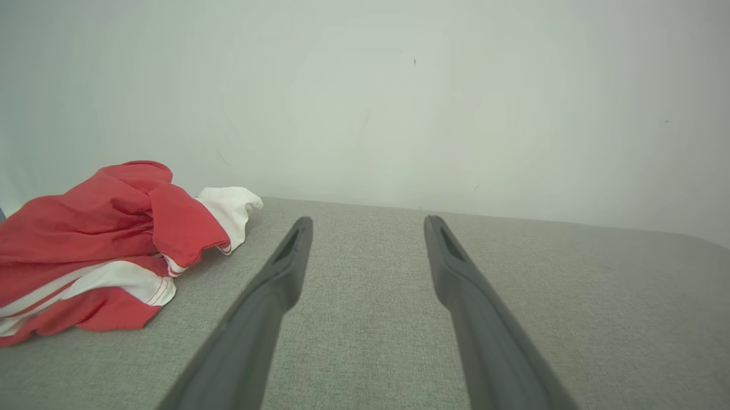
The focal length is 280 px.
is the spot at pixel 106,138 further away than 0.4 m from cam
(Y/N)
Y

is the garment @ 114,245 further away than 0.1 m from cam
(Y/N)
Y

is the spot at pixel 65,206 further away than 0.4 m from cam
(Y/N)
N

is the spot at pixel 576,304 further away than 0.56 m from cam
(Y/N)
N

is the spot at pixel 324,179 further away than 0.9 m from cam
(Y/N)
N

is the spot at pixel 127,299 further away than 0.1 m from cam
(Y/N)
Y

